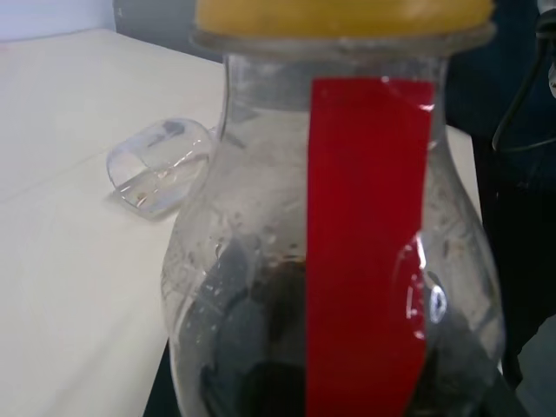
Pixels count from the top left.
### Depth estimate for the point at (100, 347), please.
0.197 m

### Tell me which of the red label strip located at (365, 243) and the point at (86, 383) is more distant from the lens.
the point at (86, 383)

### The point at (390, 93) is how far from the camera?
0.079 m

### Looking at this photo, is the point at (376, 340) farther from the camera than the point at (409, 115)? Reply YES or NO.
NO

